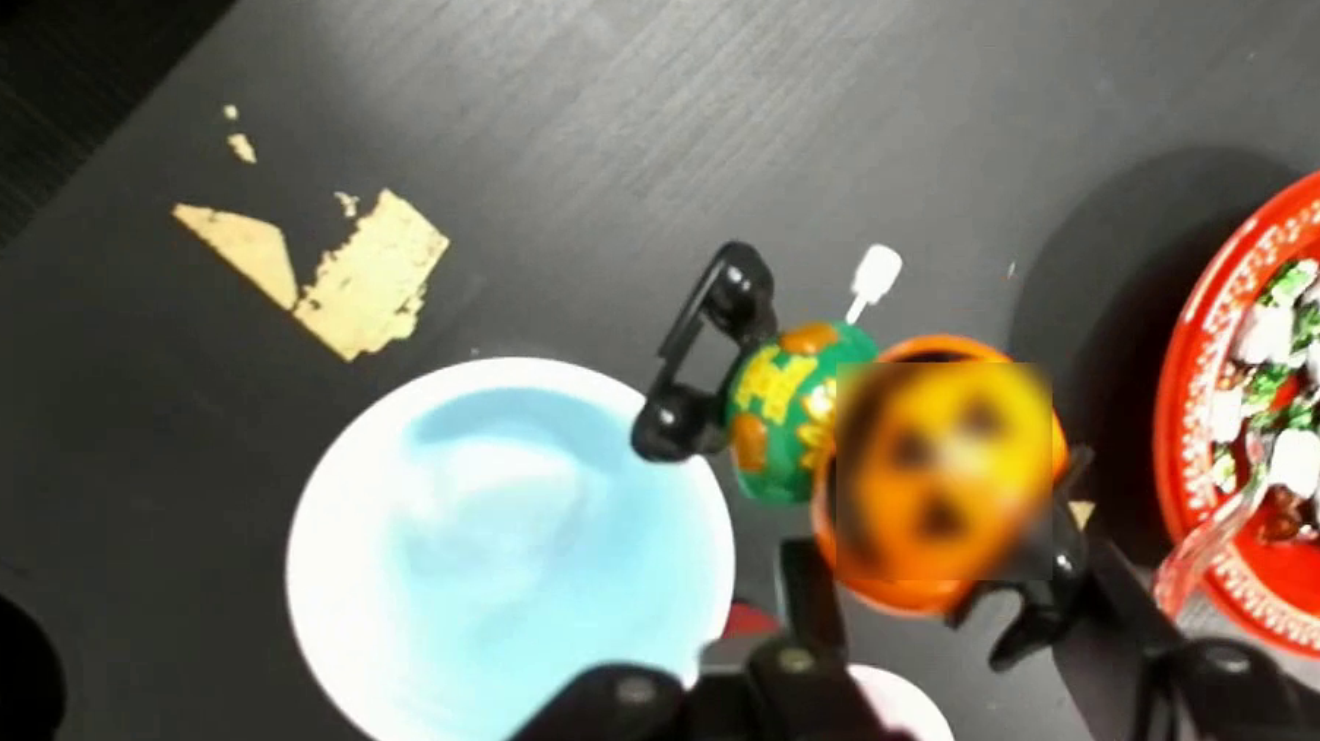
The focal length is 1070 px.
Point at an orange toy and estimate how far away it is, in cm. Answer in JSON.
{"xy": [949, 455], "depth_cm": 14.4}
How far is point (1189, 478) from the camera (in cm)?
35.1
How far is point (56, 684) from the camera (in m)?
0.34
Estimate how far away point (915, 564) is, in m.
0.15
